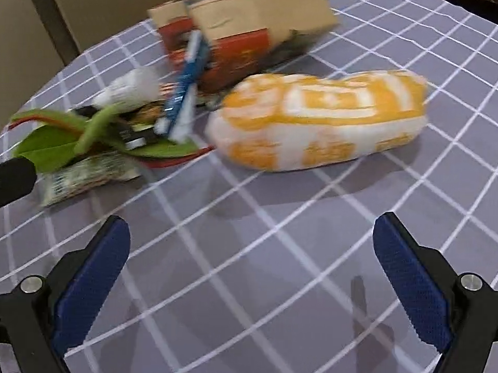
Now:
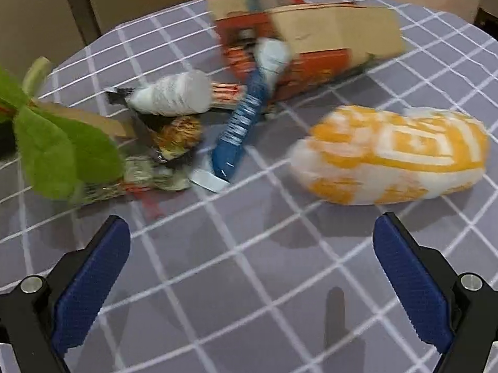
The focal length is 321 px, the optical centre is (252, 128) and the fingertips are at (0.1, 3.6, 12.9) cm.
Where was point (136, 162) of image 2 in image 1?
[93, 159]
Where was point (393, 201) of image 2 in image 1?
[322, 160]
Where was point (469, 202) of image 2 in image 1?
[418, 156]
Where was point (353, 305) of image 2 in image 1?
[294, 270]
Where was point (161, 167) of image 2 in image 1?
[114, 160]
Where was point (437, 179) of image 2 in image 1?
[361, 132]
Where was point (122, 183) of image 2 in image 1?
[84, 179]
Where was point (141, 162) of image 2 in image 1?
[98, 159]
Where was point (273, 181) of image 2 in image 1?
[213, 160]
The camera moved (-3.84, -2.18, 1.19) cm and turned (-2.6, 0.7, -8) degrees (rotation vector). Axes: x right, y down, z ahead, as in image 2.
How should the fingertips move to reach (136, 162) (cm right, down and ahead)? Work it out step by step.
Same point in image 1: (93, 159)
Lens distortion: too large to triangulate
Depth ≈ 17.4 cm
Right of the camera ≈ -6.6 cm
Down from the camera ≈ 1.9 cm
Offset = (right, down, depth) - fingertips = (-6.6, 1.9, 17.4) - (0.1, 3.6, 12.9) = (-6.7, -1.7, 4.5) cm
Is that point where the fingertips would close? no
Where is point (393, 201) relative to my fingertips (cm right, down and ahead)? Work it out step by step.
Same point in image 1: (322, 160)
Lens distortion: too large to triangulate
Depth ≈ 14.3 cm
Right of the camera ≈ 6.9 cm
Down from the camera ≈ 3.5 cm
Offset = (right, down, depth) - fingertips = (6.9, 3.5, 14.3) - (0.1, 3.6, 12.9) = (6.8, -0.1, 1.4) cm
Is that point where the fingertips would close? no
